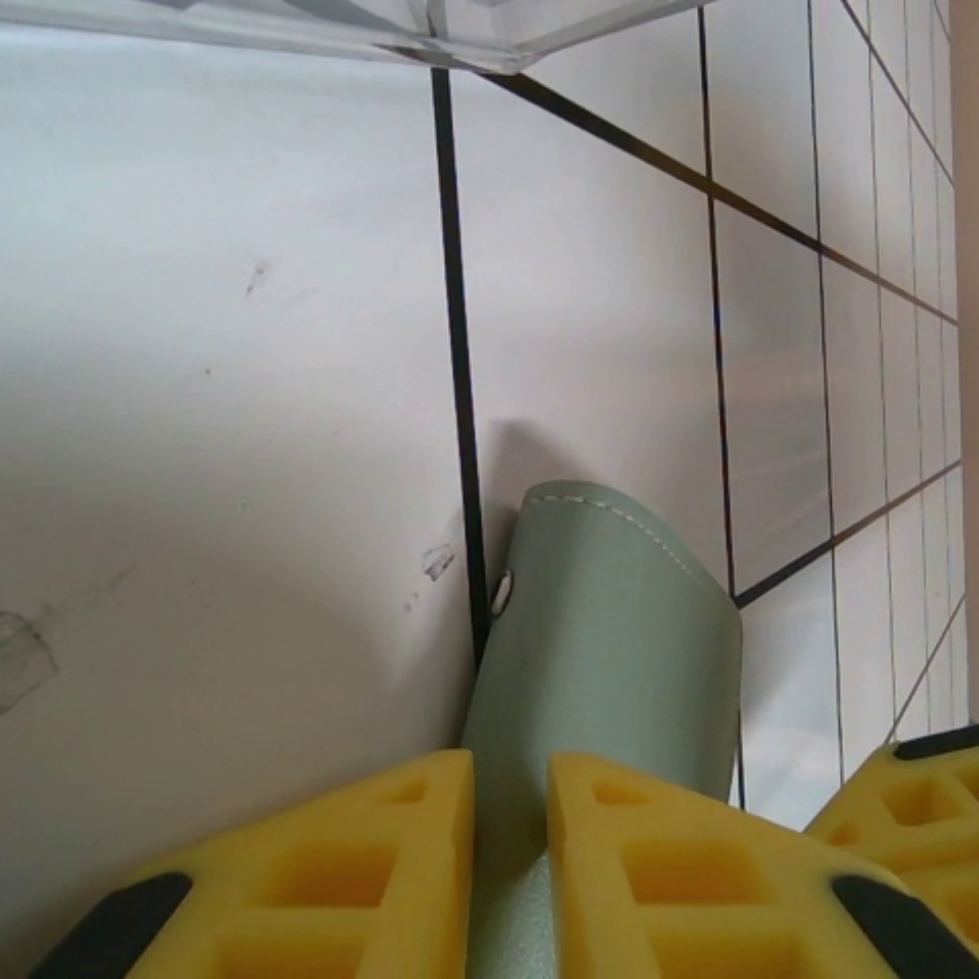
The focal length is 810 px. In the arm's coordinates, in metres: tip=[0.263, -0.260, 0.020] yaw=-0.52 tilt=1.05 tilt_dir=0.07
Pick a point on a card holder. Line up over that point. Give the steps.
Card holder: pixel (614, 635)
Spot straight below the gripper: (506, 787)
Error right in the image ~ 0.021 m
Error up in the image ~ 0.016 m
Image right, in the arm's axes = (cos(yaw), sin(yaw)) = (cos(-0.52), sin(-0.52)) = (0.868, -0.497)
Image up, in the arm's axes = (-sin(yaw), cos(yaw)) = (0.497, 0.868)
Move = error right * image right + error up * image up = 0.021 * (0.868, -0.497) + 0.016 * (0.497, 0.868) = (0.026, 0.003) m
Target = tip + move = (0.263, -0.260) + (0.026, 0.003) = (0.289, -0.257) m
Distance to move = sqrt(0.026**2 + 0.003**2) = 0.026 m
Lined up to begin with (within 0.02 m)? 0.026 >= 0.02, so no
